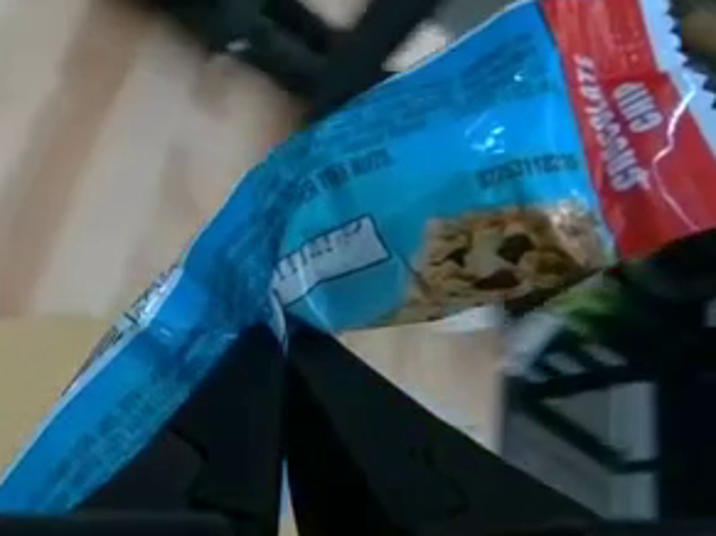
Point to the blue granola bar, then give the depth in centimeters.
<407, 244>, 10 centimeters
